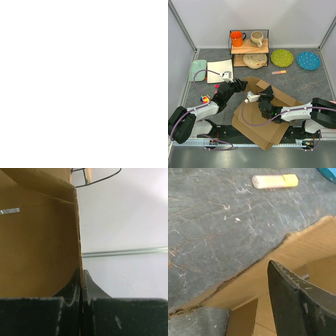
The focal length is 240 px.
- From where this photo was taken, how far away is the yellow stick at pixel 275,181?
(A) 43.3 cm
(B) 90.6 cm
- (A)
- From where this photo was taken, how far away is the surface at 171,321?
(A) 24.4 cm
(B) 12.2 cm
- (A)
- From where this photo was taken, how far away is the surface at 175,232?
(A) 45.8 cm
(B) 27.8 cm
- (B)
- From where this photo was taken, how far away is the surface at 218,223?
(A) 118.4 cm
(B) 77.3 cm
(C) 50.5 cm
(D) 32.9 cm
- (D)
